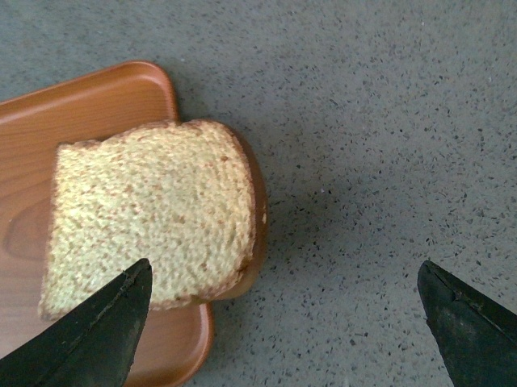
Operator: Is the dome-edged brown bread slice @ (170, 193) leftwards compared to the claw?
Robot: Yes
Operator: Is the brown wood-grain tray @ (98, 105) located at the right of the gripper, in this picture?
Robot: No
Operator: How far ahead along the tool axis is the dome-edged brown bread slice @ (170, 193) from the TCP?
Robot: About 8.2 cm
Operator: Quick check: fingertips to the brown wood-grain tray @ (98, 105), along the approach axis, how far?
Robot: About 16.7 cm
